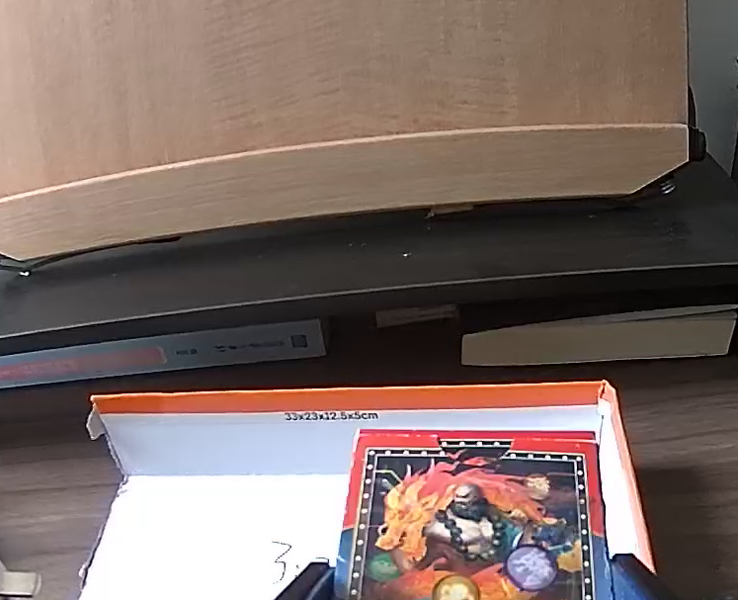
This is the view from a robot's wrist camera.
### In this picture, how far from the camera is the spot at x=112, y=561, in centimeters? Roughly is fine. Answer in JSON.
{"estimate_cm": 30}

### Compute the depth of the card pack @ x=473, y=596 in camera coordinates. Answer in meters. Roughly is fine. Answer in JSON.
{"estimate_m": 0.12}

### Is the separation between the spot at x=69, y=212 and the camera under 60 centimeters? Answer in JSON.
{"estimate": true}

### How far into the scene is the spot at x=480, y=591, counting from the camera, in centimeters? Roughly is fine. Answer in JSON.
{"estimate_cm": 12}

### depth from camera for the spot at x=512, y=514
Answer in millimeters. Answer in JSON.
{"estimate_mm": 136}

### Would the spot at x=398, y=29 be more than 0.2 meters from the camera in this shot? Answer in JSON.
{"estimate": true}

